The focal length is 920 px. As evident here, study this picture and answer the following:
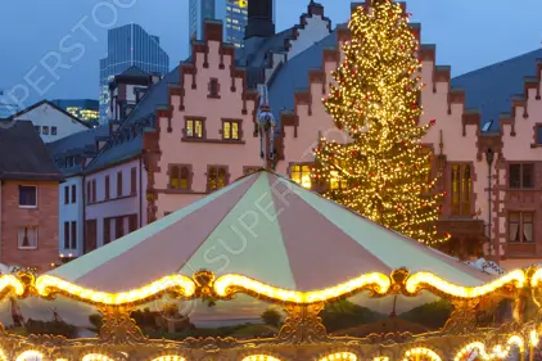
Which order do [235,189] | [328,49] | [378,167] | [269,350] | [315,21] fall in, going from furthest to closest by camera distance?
[315,21] → [328,49] → [378,167] → [235,189] → [269,350]

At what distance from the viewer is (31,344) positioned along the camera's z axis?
12177 mm

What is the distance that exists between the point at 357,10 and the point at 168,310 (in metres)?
23.2

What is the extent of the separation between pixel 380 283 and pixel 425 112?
107 feet

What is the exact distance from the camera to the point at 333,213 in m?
13.9

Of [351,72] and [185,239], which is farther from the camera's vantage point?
[351,72]

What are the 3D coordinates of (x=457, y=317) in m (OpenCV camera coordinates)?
(2.42, 1.78, 11.71)

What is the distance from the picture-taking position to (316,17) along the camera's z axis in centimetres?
5587

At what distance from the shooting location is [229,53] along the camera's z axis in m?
44.1

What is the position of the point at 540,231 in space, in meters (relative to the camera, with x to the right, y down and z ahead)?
(13.07, 2.46, 43.61)

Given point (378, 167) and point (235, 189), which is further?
point (378, 167)

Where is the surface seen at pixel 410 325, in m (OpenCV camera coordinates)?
(1.75, 1.83, 11.43)

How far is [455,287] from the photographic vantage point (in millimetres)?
11212

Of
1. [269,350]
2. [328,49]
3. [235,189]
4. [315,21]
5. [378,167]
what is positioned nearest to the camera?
[269,350]

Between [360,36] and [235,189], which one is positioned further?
[360,36]

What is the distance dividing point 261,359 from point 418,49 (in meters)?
33.0

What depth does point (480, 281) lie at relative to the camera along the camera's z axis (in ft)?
39.5

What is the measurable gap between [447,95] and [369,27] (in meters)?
12.0

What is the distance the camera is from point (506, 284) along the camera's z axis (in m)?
11.9

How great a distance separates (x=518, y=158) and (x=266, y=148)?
106 feet

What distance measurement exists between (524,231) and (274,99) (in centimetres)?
1468

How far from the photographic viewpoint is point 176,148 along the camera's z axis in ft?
142

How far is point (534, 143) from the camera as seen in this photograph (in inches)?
1714
